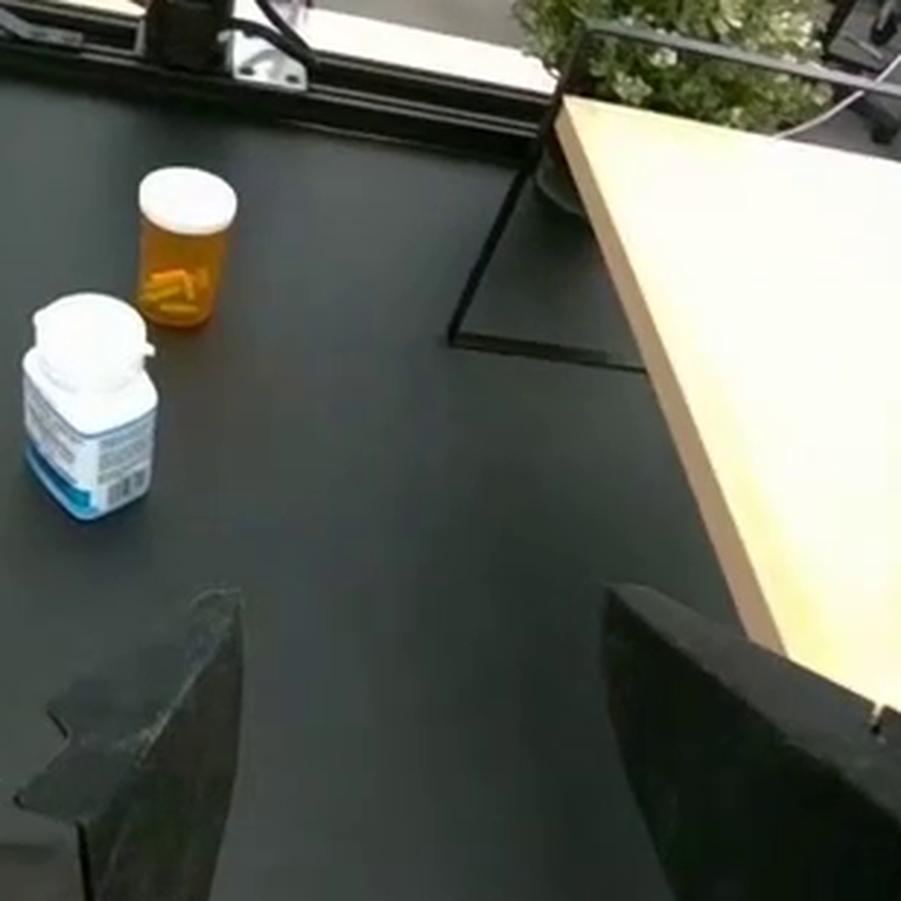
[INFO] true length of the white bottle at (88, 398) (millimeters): 90
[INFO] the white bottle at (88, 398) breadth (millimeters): 52
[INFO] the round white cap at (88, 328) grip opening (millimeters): 40
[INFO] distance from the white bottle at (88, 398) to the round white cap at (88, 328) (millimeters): 26
